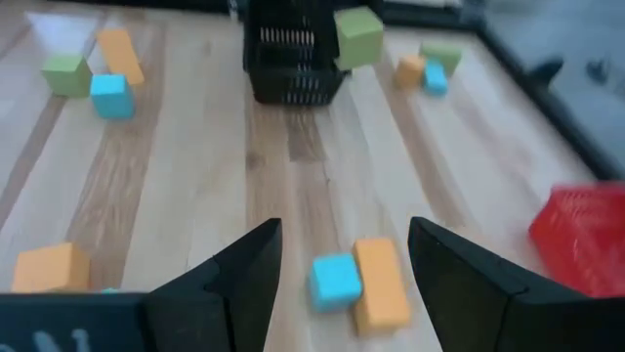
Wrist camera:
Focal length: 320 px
(1) Report the depth value at the black bin located at [292, 59].
A) 43 cm
B) 15 cm
C) 73 cm
D) 25 cm
Solution: A) 43 cm
(2) Does the spot at [244, 199] appear closer to the camera than the blue cube located at [335, 279] in this picture?
A) No
B) Yes
Solution: A) No
(3) Which is further into the scene, the spot at [444, 240] or the orange bar located at [380, 284]?
A) the orange bar located at [380, 284]
B) the spot at [444, 240]
Solution: A) the orange bar located at [380, 284]
(4) Estimate the distance that separates the spot at [133, 287] and the blue cube located at [335, 279].
A) 14 cm
B) 9 cm
Solution: A) 14 cm
(5) Need the closer of the spot at [203, 68] and the spot at [299, 171] to the camera.
A) the spot at [299, 171]
B) the spot at [203, 68]
Solution: A) the spot at [299, 171]
